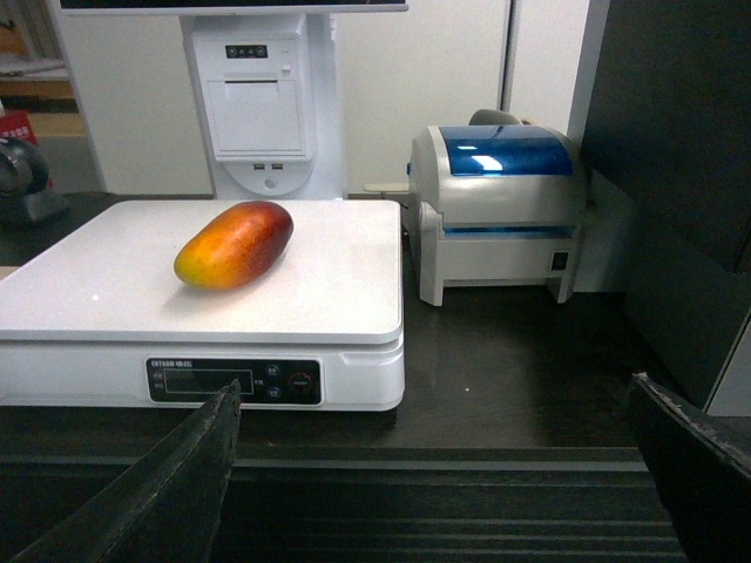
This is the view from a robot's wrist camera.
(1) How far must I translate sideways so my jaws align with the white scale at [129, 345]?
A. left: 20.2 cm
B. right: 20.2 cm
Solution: A. left: 20.2 cm
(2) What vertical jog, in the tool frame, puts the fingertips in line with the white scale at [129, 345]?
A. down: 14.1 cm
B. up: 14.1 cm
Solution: A. down: 14.1 cm
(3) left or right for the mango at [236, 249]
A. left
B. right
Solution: A. left
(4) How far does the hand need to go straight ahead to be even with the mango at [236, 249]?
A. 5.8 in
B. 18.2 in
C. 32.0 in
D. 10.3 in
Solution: D. 10.3 in
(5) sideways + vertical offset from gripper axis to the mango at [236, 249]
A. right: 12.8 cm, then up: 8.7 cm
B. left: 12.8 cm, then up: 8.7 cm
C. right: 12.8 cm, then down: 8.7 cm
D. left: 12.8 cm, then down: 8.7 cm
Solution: D. left: 12.8 cm, then down: 8.7 cm
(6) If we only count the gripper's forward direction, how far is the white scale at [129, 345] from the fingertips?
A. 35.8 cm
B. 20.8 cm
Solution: B. 20.8 cm
